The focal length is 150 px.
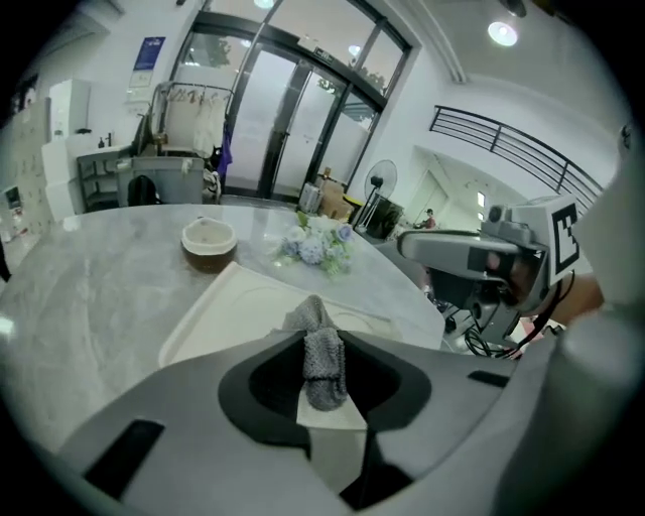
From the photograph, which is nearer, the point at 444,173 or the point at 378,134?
the point at 378,134

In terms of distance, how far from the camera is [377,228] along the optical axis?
293.8 cm

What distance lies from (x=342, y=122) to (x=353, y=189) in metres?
1.379

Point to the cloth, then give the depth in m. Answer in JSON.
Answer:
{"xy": [319, 349], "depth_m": 0.094}

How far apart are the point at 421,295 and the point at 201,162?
2.193m

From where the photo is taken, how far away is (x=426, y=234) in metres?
0.117

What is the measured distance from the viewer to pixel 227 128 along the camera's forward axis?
4.607 feet

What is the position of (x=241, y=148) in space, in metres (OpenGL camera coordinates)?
(-1.182, 1.652, -1.845)

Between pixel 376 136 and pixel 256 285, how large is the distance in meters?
3.635

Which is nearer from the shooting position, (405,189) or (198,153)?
(198,153)

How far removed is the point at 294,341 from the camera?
9.0cm

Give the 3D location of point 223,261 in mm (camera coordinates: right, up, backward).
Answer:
(-166, -5, -236)

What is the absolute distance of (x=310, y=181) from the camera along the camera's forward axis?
2667 mm

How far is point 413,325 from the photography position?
0.330 metres

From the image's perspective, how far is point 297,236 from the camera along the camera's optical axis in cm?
34.4

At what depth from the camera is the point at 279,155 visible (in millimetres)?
2165

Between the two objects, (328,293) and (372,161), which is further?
(372,161)

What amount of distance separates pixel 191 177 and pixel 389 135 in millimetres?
3474
